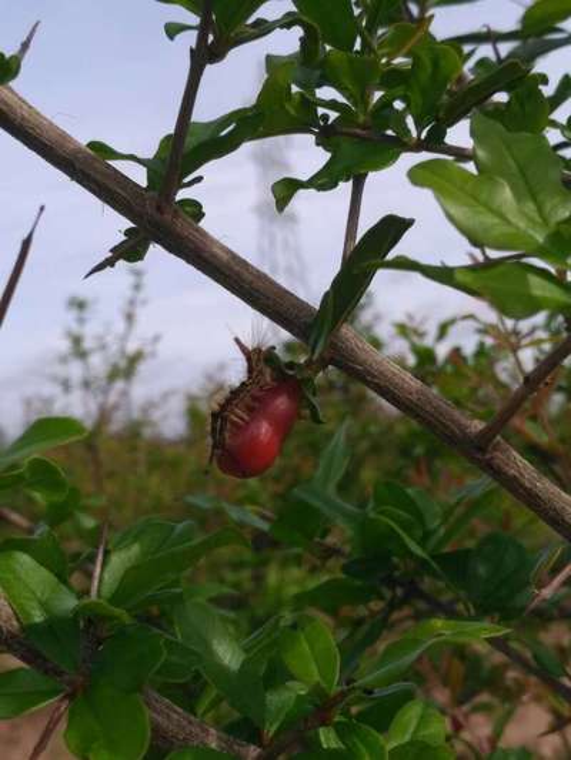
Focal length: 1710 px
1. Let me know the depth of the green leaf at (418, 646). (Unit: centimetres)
roughly 47.8 cm
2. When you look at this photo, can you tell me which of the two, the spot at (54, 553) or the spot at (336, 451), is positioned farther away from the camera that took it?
the spot at (336, 451)
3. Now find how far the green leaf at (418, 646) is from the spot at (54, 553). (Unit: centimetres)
roughly 12.5 cm
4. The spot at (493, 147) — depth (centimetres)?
roughly 47.1 cm
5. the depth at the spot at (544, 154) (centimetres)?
roughly 47.1 cm
